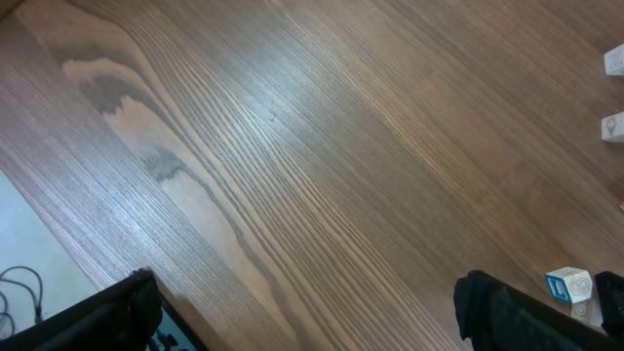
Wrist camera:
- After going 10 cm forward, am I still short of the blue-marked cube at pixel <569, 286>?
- Yes.
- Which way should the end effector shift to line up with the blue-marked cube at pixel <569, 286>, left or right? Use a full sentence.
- Relative to the gripper, the blue-marked cube at pixel <569, 286> is on the right.
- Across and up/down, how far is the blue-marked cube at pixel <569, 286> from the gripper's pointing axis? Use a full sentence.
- Aligning the claw with the blue-marked cube at pixel <569, 286> in the gripper's frame takes 29.3 cm right and 19.7 cm down.
